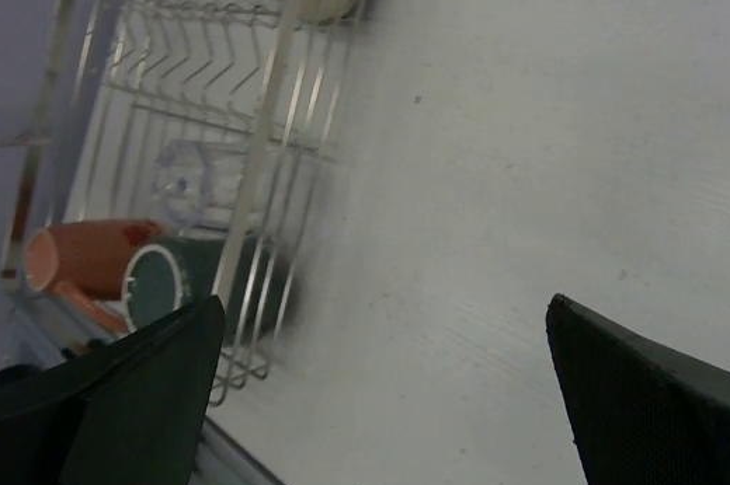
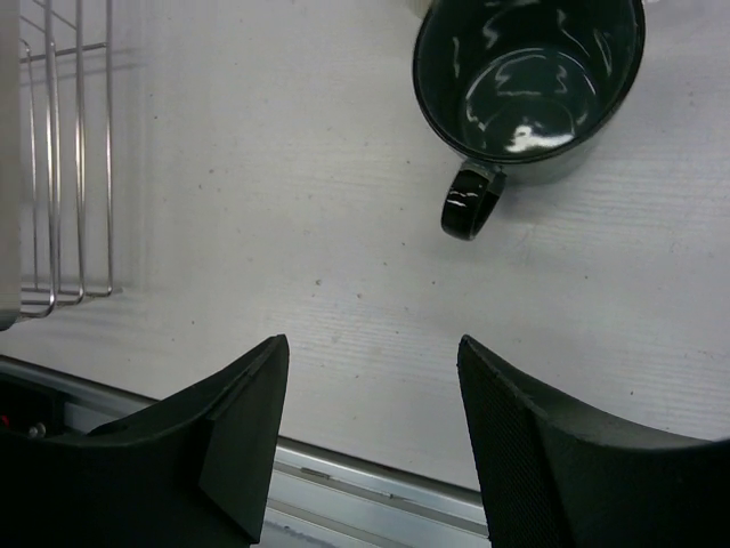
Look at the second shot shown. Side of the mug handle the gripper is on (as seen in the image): left
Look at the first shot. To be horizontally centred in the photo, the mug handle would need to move right.
